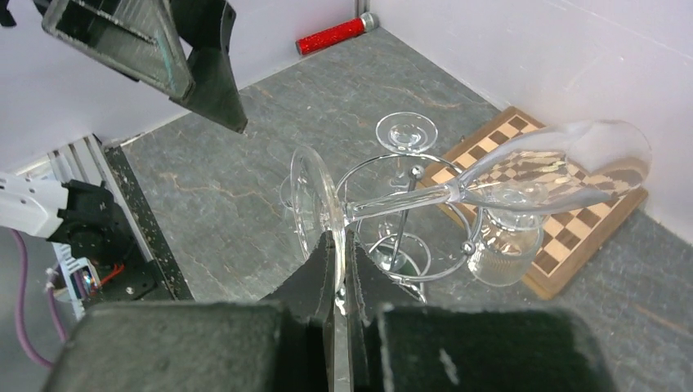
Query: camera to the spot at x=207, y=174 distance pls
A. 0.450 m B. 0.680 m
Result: B
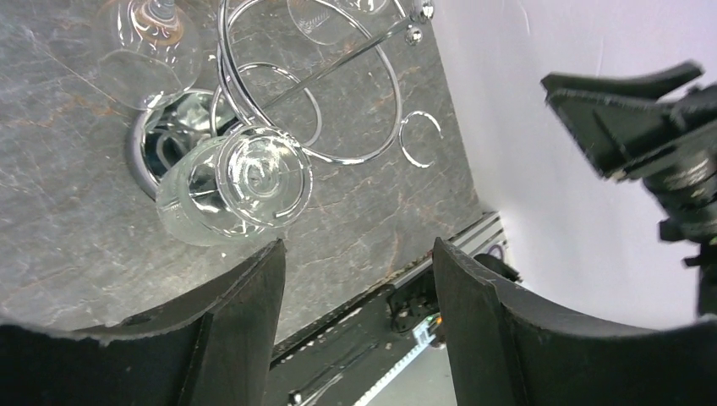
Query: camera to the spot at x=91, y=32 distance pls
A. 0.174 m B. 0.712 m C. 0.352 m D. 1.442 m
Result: C
